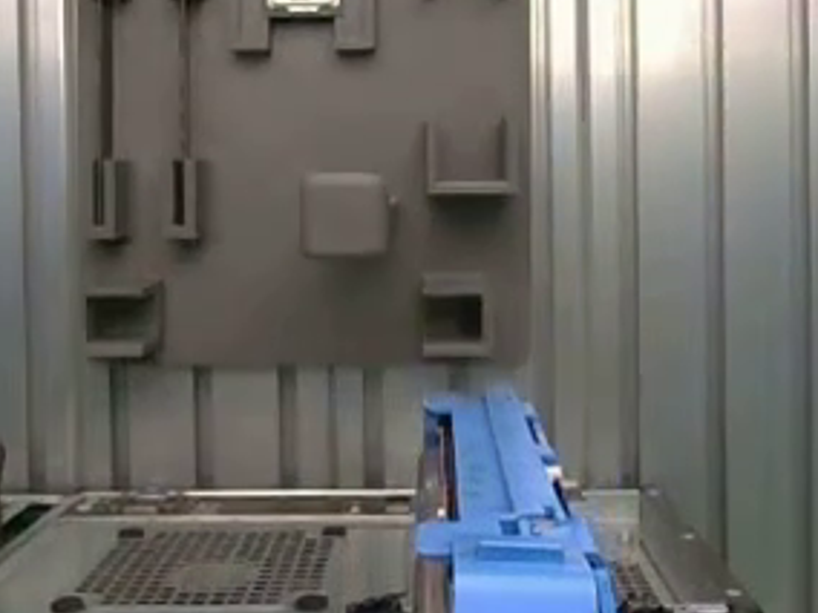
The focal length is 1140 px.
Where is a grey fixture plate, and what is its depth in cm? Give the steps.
Pixel: (309, 128)
Edge pixels: (79, 129), (528, 129)
Size in the image = 528 − 79 = 449 px
Actual size ≈ 20.4 cm
Depth = focal length × actual size ÷ size in the image = 1140 × 20.4 ÷ 449 = 51.8 cm
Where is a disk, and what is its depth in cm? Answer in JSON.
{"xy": [496, 516], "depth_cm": 18.0}
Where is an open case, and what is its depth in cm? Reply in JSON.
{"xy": [211, 591], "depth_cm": 39.0}
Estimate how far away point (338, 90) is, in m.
0.521
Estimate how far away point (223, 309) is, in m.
0.525
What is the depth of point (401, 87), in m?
0.520
